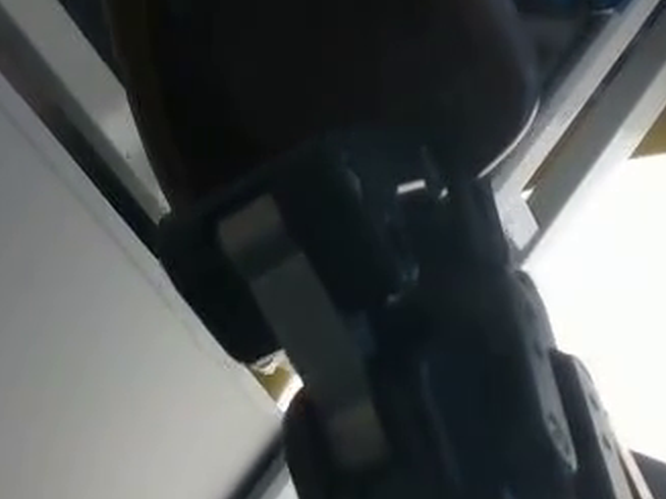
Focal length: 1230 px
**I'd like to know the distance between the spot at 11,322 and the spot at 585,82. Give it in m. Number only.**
1.15

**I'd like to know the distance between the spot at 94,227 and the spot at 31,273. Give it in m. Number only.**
0.11

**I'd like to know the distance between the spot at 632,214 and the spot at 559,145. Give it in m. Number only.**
0.19

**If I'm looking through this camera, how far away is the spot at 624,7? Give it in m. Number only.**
2.22

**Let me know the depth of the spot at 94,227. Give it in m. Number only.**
1.61

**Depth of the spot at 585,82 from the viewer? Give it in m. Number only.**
2.21

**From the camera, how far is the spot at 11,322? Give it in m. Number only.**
1.52

